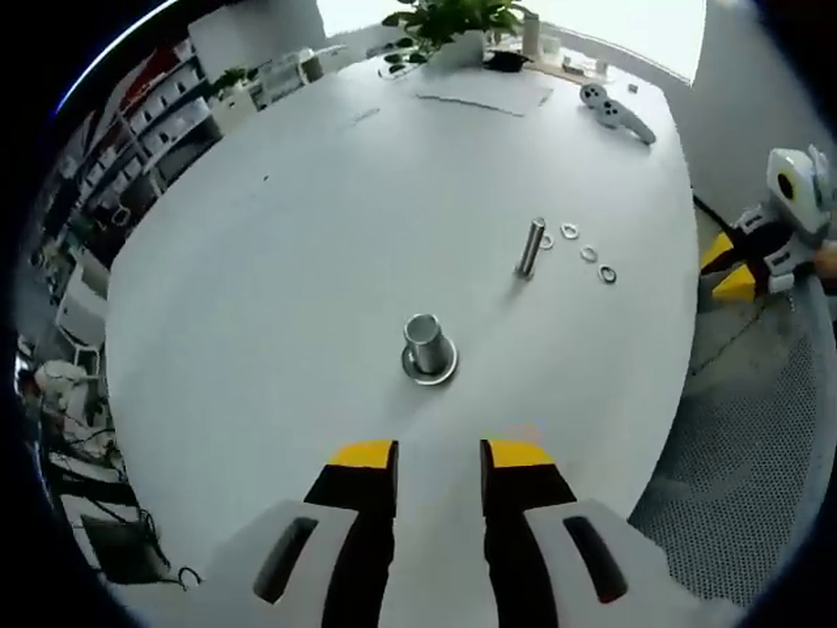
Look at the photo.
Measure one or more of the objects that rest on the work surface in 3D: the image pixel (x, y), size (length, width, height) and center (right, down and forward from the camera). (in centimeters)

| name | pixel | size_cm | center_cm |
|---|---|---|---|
| metal bolt | [429, 357] | [3.6, 2.5, 6.9] | [0.6, 2.6, 16.4] |

